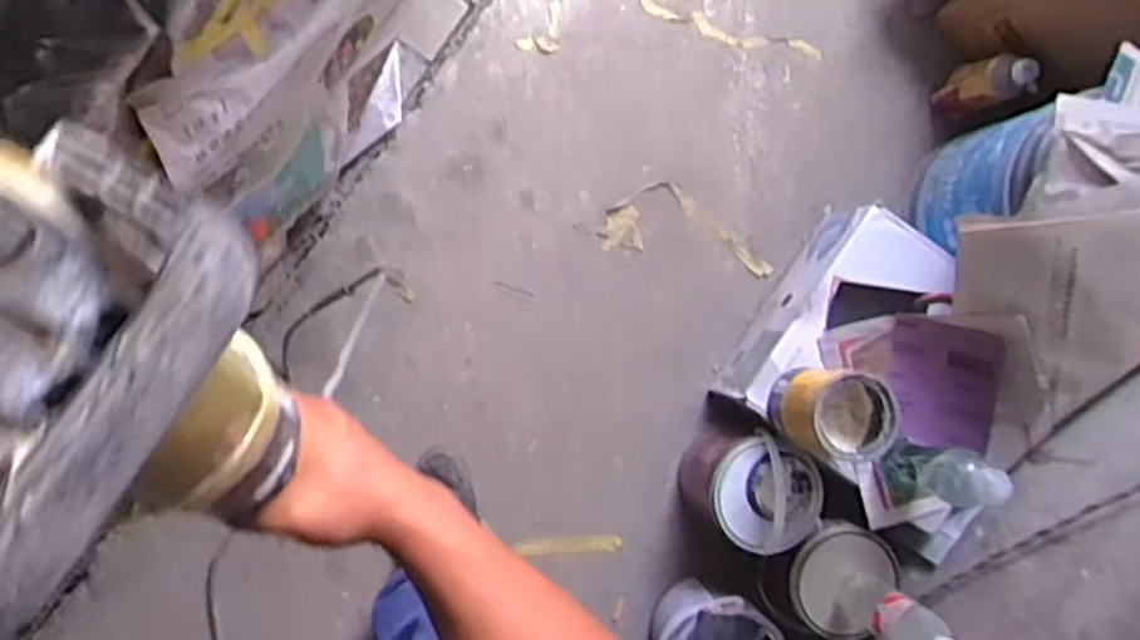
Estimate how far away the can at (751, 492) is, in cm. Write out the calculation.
Edges: (678, 492), (823, 492)
Actual span ≈ 21.1 cm
Span in pixels = 823 - 678 = 145 px
Focal length ≈ 850 px
Depth = focal length * actual span / span in pixels = 850 * 21.1 / 145 = 123.7 cm
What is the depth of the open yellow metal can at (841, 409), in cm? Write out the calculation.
Edges: (768, 413), (898, 413)
Actual span ≈ 16.8 cm
Span in pixels = 898 - 768 = 130 px
Depth = focal length * actual span / span in pixels = 850 * 16.8 / 130 = 109.8 cm
